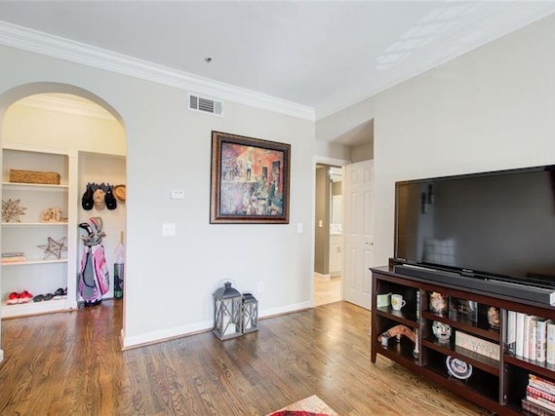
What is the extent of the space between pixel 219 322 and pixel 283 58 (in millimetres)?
2747

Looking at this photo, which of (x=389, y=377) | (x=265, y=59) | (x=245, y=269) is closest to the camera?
(x=389, y=377)

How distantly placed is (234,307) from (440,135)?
2633 mm

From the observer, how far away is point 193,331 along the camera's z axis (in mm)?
3067

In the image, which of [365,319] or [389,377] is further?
[365,319]

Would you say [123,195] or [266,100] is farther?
[123,195]

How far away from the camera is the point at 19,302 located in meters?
3.52

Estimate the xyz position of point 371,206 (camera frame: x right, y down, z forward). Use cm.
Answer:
(129, -3, 376)

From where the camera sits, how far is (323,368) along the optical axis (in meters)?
2.34

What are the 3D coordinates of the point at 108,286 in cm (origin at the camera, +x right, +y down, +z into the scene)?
(-247, 116, 415)

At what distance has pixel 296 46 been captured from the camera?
95.7 inches

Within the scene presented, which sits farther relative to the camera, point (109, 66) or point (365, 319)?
point (365, 319)

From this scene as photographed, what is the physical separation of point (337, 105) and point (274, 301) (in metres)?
2.66

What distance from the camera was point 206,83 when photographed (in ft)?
10.2

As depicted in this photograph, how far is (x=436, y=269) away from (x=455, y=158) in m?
0.95

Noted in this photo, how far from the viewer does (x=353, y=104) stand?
3.32 meters

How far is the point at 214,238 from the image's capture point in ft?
10.6

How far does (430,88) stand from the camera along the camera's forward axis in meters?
2.49

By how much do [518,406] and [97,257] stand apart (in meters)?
4.62

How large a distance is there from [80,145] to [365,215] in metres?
4.01

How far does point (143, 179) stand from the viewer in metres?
2.82

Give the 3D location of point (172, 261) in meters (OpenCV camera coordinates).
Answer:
(-1.11, 0.57, 2.97)

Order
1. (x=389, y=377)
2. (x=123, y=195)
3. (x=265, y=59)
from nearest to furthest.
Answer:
(x=389, y=377) → (x=265, y=59) → (x=123, y=195)
